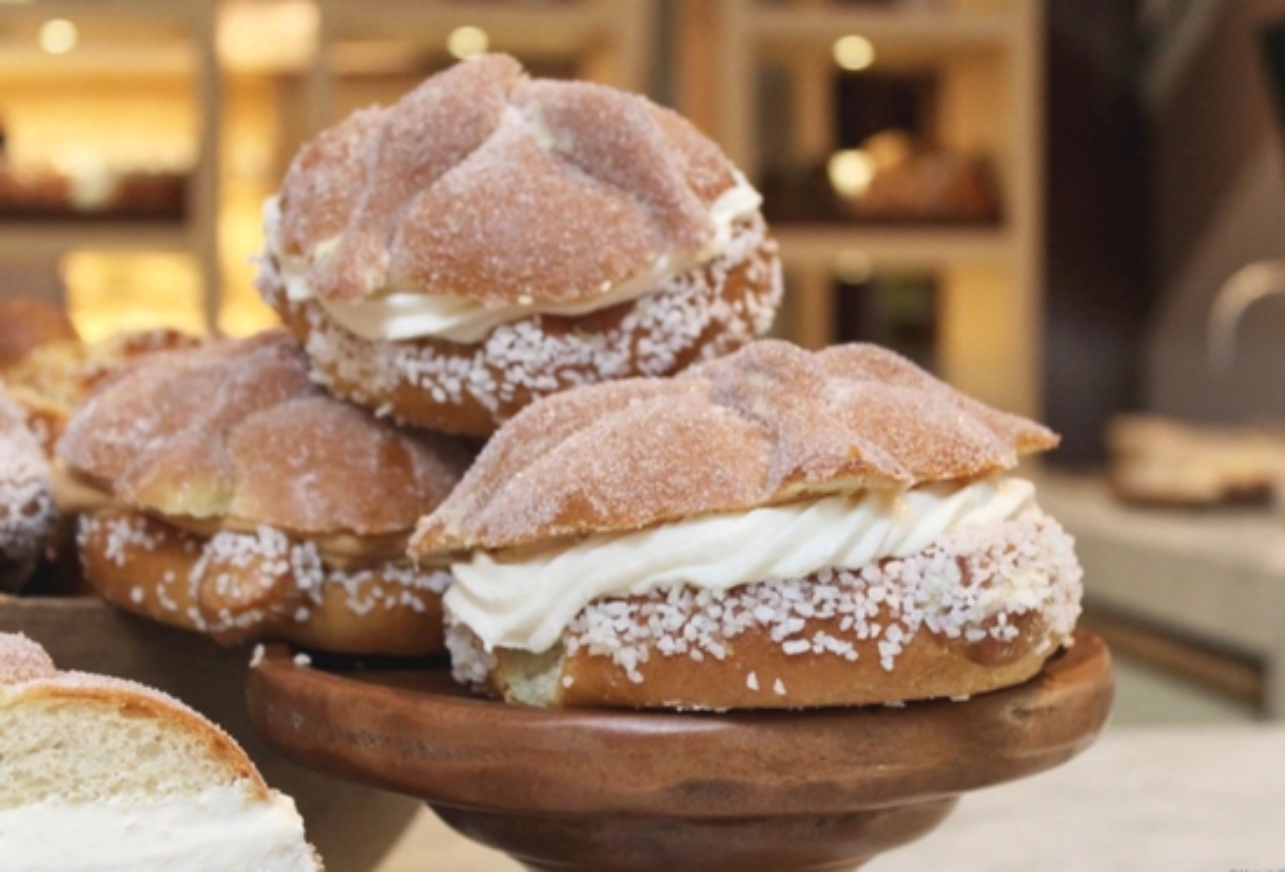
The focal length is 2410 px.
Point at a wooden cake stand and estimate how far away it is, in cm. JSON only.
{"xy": [678, 765], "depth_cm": 44.0}
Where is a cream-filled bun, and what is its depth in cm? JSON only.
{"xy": [753, 543], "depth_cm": 45.0}
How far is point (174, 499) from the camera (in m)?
0.52
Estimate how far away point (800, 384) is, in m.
0.47
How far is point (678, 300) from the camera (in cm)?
52.9
